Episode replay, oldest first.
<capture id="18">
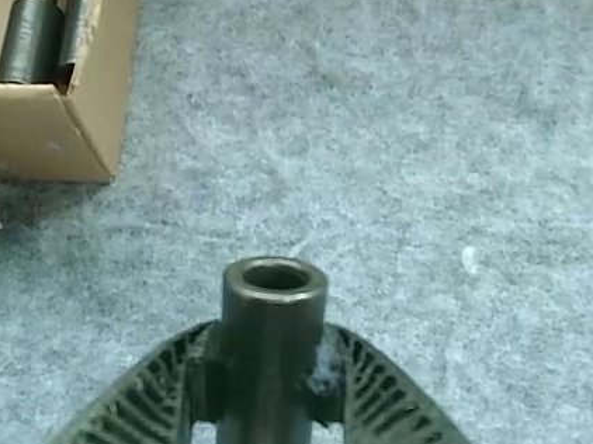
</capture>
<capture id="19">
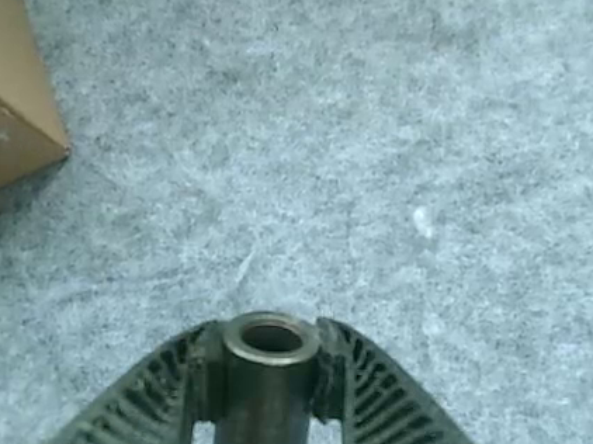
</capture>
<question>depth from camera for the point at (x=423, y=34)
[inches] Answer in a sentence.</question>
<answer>In camera coordinates, the point at (x=423, y=34) has a depth of 8.0 inches.</answer>
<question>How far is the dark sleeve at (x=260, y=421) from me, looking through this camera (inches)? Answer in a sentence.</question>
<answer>The camera sees the dark sleeve at (x=260, y=421) at a depth of 4.4 inches.</answer>
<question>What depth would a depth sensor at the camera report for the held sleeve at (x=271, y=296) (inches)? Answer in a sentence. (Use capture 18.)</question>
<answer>The depth at the held sleeve at (x=271, y=296) is 4.1 inches.</answer>
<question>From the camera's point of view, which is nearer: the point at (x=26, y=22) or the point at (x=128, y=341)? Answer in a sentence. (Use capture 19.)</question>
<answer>Between the point at (x=26, y=22) and the point at (x=128, y=341), the lens is nearest to the point at (x=128, y=341).</answer>
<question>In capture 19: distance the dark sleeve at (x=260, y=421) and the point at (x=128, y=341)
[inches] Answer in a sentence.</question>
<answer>The actual distance between the dark sleeve at (x=260, y=421) and the point at (x=128, y=341) is close to 3.7 inches.</answer>
